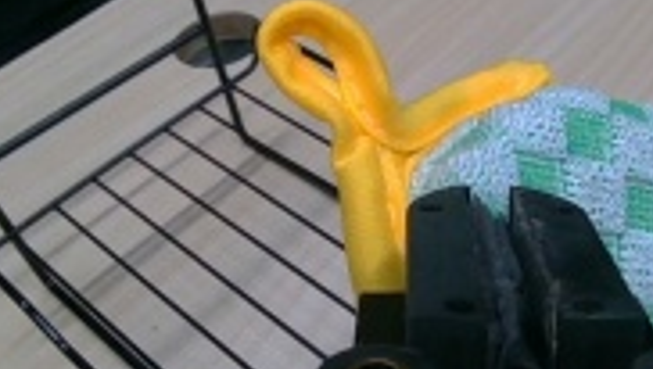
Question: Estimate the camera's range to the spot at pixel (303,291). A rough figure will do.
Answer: Roughly 0.30 meters.

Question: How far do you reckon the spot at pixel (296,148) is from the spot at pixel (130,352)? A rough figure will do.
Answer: That's roughly 0.12 meters.

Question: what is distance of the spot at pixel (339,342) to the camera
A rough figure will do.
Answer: Maybe 0.28 meters.

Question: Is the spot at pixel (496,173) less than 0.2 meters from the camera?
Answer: Yes

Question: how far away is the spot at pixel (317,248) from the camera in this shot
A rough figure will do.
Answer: 0.32 meters, roughly.

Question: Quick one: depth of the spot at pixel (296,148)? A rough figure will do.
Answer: Its depth is about 0.36 meters.

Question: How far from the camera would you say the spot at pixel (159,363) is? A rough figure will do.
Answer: Around 0.29 meters.

